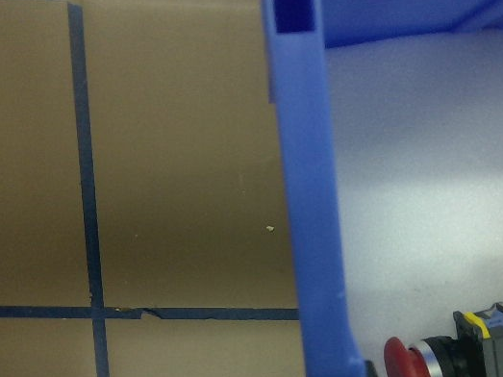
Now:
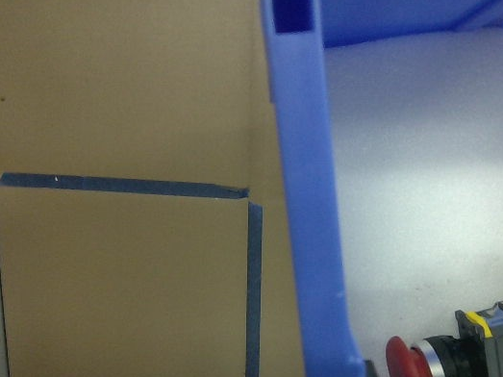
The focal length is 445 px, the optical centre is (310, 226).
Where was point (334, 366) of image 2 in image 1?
moved
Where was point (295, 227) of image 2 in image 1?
moved
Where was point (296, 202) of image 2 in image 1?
moved
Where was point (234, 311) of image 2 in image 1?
[63, 123]
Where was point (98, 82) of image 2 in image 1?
out of view
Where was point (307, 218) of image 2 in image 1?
moved
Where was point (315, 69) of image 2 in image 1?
moved
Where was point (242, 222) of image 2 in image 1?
[64, 29]
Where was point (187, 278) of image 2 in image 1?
[12, 90]
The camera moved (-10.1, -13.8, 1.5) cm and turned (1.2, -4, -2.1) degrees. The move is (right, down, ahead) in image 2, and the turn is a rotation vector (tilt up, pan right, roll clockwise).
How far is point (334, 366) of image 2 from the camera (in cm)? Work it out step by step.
Same point in image 1: it moved, so can't triangulate
Estimated depth ≈ 11.4 cm
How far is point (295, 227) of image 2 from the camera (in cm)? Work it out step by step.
Same point in image 1: it moved, so can't triangulate
Estimated depth ≈ 10.7 cm
